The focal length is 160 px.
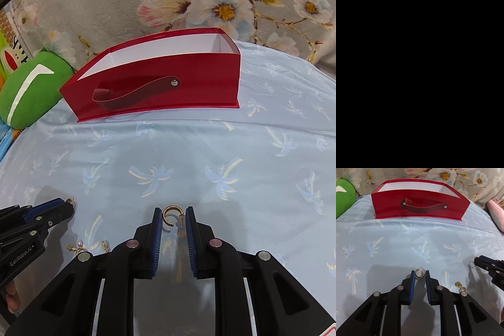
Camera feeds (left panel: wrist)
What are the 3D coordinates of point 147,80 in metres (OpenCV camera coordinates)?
(-0.032, -0.131, 0.215)

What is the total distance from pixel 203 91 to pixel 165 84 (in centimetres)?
5.8

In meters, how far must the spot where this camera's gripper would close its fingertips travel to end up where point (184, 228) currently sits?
0.015

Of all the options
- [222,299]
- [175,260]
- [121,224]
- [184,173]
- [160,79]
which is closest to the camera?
[222,299]

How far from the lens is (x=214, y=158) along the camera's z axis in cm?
17.1

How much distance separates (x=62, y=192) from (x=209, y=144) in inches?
8.08

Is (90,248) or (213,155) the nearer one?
(90,248)

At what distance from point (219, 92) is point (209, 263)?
0.227 meters

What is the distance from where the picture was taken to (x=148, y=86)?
21.0 cm

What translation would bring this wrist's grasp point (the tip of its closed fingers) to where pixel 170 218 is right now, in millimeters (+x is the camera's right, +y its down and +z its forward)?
(-4, 5, 13)

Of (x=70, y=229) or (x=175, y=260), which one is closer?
(x=175, y=260)

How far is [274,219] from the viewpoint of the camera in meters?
0.118

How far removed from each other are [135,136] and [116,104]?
0.064 m

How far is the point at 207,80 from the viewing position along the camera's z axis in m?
0.200

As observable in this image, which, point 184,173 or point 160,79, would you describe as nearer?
point 184,173

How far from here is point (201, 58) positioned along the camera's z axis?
0.171 meters

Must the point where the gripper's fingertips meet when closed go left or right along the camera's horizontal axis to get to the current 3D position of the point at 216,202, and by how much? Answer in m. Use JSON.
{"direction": "right", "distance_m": 0.039}

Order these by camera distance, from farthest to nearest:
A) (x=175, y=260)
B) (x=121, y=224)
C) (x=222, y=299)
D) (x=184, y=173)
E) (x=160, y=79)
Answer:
(x=160, y=79) > (x=184, y=173) > (x=121, y=224) > (x=175, y=260) > (x=222, y=299)

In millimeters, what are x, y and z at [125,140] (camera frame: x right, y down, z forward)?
(-58, -38, 215)

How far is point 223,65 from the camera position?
0.568 ft

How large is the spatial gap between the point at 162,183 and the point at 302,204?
151 mm

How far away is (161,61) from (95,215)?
210mm

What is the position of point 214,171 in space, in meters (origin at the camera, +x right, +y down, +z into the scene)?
(0.047, 0.003, 0.162)

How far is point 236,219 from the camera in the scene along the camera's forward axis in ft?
0.418

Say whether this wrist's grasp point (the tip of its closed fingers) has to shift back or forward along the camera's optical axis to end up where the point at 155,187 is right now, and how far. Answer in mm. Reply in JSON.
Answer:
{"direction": "forward", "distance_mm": 37}

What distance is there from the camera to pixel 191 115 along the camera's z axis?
231 mm

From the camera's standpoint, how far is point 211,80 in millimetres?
199
